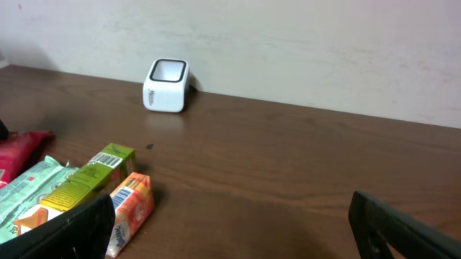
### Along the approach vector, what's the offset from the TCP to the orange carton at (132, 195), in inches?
Looking down the gripper's axis, the fingertips are behind the orange carton at (132, 195) by 5 in.

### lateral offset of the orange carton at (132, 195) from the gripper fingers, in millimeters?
The off-center distance of the orange carton at (132, 195) from the gripper centerline is 100 mm to the left.

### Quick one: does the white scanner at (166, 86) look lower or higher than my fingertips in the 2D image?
In the 2D image, the white scanner at (166, 86) appears higher than the fingertips.

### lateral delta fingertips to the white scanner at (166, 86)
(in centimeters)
Laterally, the white scanner at (166, 86) lies away from the gripper tips by 13 cm to the left.

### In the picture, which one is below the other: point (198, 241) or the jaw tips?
Point (198, 241) appears below the jaw tips in the picture.

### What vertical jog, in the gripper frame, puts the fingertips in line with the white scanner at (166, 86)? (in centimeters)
The up/down offset of the white scanner at (166, 86) from the tool axis, in the gripper's frame, is 5 cm down.

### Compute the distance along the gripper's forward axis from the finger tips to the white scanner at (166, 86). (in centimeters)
The fingertips would draw even with the white scanner at (166, 86) after a forward move of 40 cm.

